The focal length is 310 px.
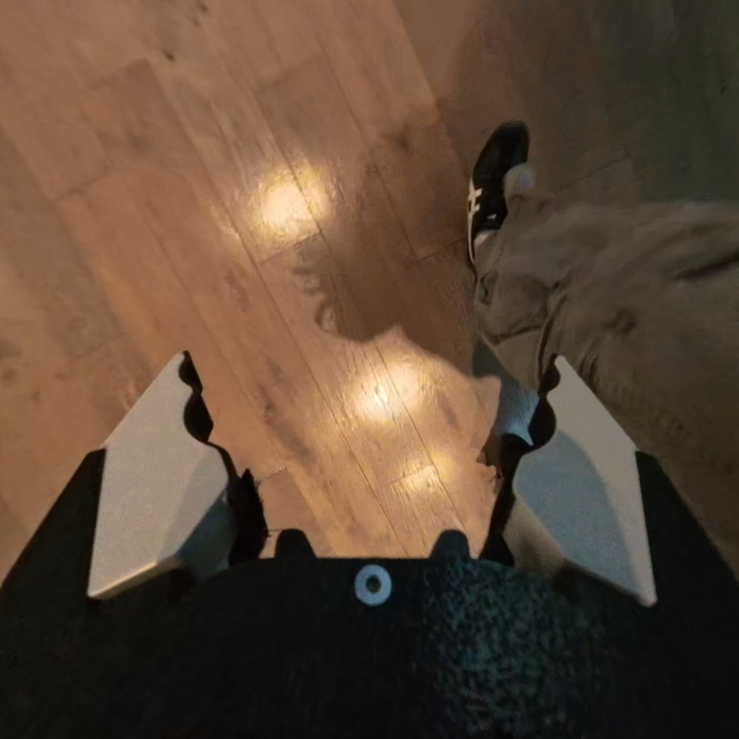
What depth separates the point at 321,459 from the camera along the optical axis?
777 mm

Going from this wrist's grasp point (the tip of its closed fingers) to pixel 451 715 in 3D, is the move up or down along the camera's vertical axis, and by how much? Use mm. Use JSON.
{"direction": "down", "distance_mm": 58}

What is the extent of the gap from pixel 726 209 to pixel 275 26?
2.757 ft

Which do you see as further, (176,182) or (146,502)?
(176,182)

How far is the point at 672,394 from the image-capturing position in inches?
6.42

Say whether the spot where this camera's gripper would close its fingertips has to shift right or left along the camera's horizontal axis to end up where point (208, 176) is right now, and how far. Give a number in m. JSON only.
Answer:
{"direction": "left", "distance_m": 0.349}

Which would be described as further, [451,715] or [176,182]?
[176,182]

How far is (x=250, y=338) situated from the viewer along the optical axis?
28.67 inches

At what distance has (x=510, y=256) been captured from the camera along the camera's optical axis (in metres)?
0.352

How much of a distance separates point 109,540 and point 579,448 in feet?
0.346

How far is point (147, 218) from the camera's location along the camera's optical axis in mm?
684

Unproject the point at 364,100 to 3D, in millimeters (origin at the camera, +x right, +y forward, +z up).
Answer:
(-10, 651, 565)

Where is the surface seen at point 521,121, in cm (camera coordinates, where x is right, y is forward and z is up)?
(32.2, 65.5, 52.5)

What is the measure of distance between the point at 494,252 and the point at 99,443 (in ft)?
3.190

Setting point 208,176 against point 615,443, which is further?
point 208,176

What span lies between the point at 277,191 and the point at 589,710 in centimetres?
80.5

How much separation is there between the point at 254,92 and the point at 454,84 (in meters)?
0.418

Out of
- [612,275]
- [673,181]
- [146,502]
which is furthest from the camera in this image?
[673,181]

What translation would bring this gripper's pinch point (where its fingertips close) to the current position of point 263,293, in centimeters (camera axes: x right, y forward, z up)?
(-24.4, 56.0, 15.9)

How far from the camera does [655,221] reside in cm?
22.3

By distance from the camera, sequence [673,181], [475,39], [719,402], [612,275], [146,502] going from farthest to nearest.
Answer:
[673,181]
[475,39]
[612,275]
[719,402]
[146,502]

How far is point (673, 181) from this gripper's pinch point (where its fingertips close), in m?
0.927

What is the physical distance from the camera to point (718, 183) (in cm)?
67.3

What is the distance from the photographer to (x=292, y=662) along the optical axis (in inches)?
1.65

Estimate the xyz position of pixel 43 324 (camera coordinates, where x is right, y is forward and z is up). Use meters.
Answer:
(-0.755, 0.719, 0.104)

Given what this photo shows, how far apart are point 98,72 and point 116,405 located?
0.708m

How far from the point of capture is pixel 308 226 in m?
0.690
